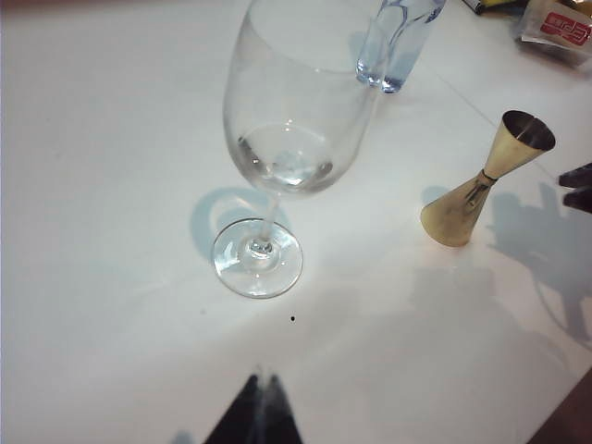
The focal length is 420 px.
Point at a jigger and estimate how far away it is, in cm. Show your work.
Position in the image: (523, 138)
Edge pixels: (432, 237), (538, 119)
Span in the image = sqrt((538 - 432)**2 + (237 - 119)**2) = 159 px
True span ~ 13.3 cm
Depth = focal length * true span / span in the image = 420 * 13.3 / 159 = 35.1 cm
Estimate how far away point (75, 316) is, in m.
0.285
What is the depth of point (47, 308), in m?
0.284
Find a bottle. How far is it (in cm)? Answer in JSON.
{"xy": [405, 20], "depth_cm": 44.3}
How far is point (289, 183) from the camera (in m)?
0.219
